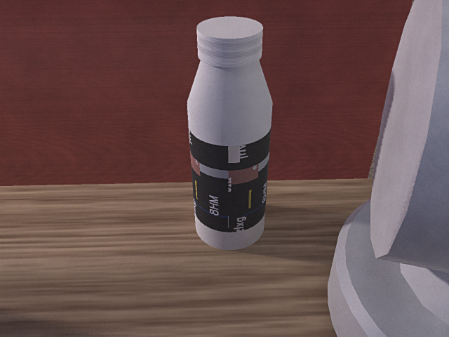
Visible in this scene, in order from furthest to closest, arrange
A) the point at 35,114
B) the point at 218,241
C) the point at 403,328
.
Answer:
the point at 35,114, the point at 218,241, the point at 403,328

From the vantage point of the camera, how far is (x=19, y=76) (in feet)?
1.896

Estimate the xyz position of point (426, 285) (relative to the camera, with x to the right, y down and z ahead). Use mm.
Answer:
(83, 48, 172)

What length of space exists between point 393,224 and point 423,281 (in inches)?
2.22

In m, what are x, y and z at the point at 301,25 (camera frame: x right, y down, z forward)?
(0.100, -0.186, 0.545)

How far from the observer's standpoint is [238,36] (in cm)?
18.0

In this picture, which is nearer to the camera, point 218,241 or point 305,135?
point 218,241

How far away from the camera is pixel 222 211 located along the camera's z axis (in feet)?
0.752

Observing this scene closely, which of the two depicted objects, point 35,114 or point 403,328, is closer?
point 403,328

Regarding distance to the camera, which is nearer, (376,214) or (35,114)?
(376,214)

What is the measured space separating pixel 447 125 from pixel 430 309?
10.0 cm

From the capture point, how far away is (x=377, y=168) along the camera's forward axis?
0.195m

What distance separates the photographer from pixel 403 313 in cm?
17.3

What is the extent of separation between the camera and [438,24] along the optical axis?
0.116 m

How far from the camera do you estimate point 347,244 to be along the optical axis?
20.3 centimetres

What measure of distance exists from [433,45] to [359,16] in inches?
18.27

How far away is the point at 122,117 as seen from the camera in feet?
2.037

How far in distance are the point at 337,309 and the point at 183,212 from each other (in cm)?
11.8

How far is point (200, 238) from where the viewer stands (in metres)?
0.255

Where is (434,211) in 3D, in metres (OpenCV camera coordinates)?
(0.058, 0.012, 0.116)

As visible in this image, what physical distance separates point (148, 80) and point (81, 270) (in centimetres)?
39.5

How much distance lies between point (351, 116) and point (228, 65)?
0.484 meters

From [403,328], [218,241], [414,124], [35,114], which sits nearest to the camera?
[414,124]
